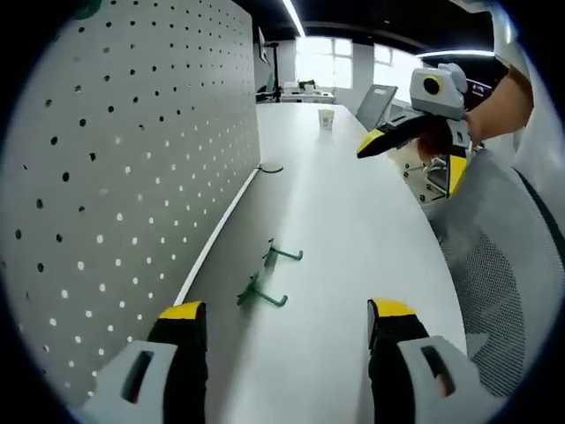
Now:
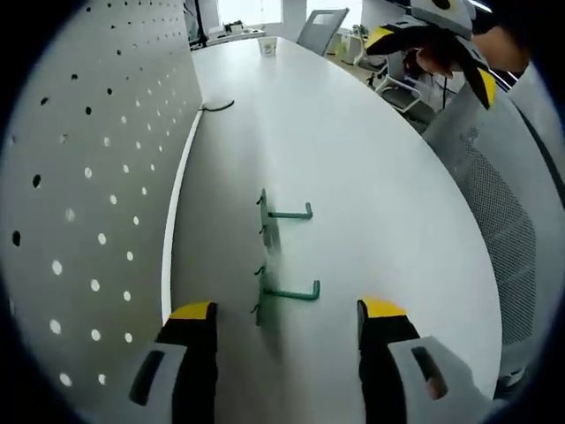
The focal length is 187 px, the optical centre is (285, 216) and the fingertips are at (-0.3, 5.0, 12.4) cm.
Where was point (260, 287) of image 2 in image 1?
[250, 286]
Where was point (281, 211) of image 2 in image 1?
[282, 250]
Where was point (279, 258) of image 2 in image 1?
[269, 275]
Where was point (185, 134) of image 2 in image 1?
[237, 187]
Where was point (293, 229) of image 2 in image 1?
[285, 262]
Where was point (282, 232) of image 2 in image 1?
[277, 262]
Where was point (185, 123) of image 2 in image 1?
[242, 177]
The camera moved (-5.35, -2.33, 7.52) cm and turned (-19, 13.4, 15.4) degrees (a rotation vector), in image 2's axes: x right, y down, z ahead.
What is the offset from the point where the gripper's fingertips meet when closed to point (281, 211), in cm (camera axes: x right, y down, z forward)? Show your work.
Match in image 1: (282, 250)
Lens distortion: small
Corrected for the turn = (282, 250) rotated by (19, -13.4, -15.4) degrees = (239, 194)
Shift in x = 239 - 281 = -42 px
Pixels from centre = 239 - 285 = -46 px
Depth = (focal length * move right - pixels from centre * move ahead) / shift = (187 * (-5.35) - (-46) * 7.52) / (-42) = (-1000.45 - (-345.92)) / (-42) = -654.53 / (-42) = 15.6 cm
Right of the camera = (x - centre x) * depth / focal length = (281 - 285) * 15.6 / 187 = -0.3 cm
Down from the camera = (y - centre y) * depth / focal length = (211 - 216) * 15.6 / 187 = -0.4 cm
From the fingertips = (right, down, depth) - fingertips = (-0.3, -0.4, 15.6) - (-0.3, 5.0, 12.4) = (0.0, -5.4, 3.2) cm
Between the fingers? no
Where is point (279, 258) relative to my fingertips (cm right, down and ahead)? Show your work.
Match in image 1: (269, 275)
Lens distortion: small
Corrected for the turn = (269, 275) rotated by (19, -13.4, -15.4) degrees = (234, 221)
Shift in x = 234 - 279 = -45 px
Pixels from centre = 234 - 285 = -51 px
Depth = (focal length * move right - pixels from centre * move ahead) / shift = (187 * (-5.35) - (-51) * 7.52) / (-45) = (-1000.45 - (-383.52)) / (-45) = -616.93 / (-45) = 13.7 cm
Right of the camera = (x - centre x) * depth / focal length = (279 - 285) * 13.7 / 187 = -0.4 cm
Down from the camera = (y - centre y) * depth / focal length = (258 - 216) * 13.7 / 187 = 3.1 cm
From the fingertips = (right, down, depth) - fingertips = (-0.4, 3.1, 13.7) - (-0.3, 5.0, 12.4) = (-0.1, -1.9, 1.3) cm
Between the fingers? no
